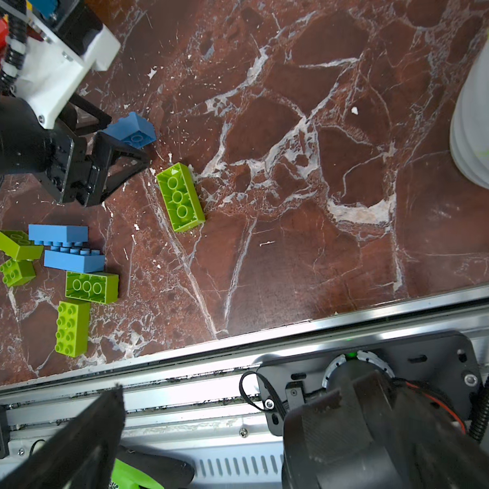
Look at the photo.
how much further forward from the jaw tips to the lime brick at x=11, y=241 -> 270 millimetres.
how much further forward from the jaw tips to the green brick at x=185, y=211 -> 232 millimetres.
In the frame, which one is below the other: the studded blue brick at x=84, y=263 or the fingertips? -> The fingertips.
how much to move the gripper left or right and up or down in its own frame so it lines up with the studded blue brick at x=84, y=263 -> Left 200 millimetres, then down 79 millimetres.
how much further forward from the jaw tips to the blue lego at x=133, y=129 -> 269 millimetres.
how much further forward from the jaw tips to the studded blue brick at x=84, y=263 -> 228 millimetres.
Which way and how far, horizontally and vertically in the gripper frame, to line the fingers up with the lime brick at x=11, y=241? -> Left 317 millimetres, then down 71 millimetres.
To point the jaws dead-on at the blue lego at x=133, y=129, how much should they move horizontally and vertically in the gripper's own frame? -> Left 131 millimetres, then up 58 millimetres.
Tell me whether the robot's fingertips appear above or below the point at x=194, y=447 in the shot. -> Above.
